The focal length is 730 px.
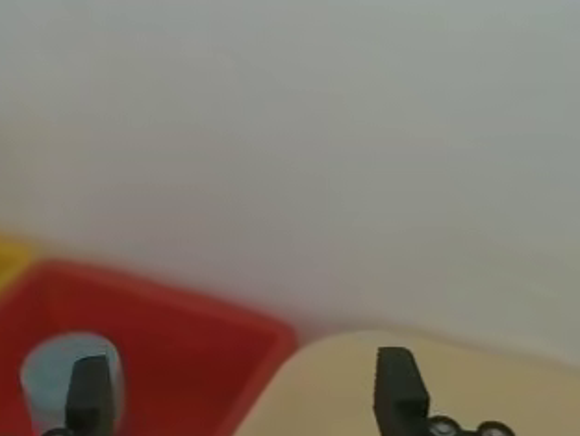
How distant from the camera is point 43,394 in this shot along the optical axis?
0.354 metres

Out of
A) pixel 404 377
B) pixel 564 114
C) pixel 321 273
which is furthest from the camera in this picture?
pixel 321 273

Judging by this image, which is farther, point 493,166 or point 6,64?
point 6,64

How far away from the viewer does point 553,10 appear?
0.309 meters

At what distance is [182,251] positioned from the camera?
1.529 ft

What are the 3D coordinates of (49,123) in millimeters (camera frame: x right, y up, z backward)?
(-158, 62, -464)

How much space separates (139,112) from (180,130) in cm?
2.9

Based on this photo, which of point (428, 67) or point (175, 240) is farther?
point (175, 240)

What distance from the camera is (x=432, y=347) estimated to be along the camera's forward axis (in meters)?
0.410

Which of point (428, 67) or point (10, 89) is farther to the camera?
point (10, 89)

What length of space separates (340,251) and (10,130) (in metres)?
0.242

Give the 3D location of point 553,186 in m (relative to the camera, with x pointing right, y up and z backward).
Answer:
(0.121, 0.015, -0.351)

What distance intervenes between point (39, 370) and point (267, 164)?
165 mm

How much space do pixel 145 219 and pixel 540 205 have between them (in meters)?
0.238

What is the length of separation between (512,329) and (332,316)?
100mm

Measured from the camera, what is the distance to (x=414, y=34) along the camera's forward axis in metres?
0.333

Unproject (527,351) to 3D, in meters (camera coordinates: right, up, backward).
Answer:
(0.127, -0.072, -0.408)

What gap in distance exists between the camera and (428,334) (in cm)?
42.2

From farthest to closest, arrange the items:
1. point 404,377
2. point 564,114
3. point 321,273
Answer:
point 321,273
point 564,114
point 404,377

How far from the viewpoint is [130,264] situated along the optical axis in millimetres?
492

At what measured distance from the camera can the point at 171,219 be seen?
458 millimetres

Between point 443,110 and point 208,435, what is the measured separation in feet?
0.759

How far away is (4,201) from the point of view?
0.515 meters
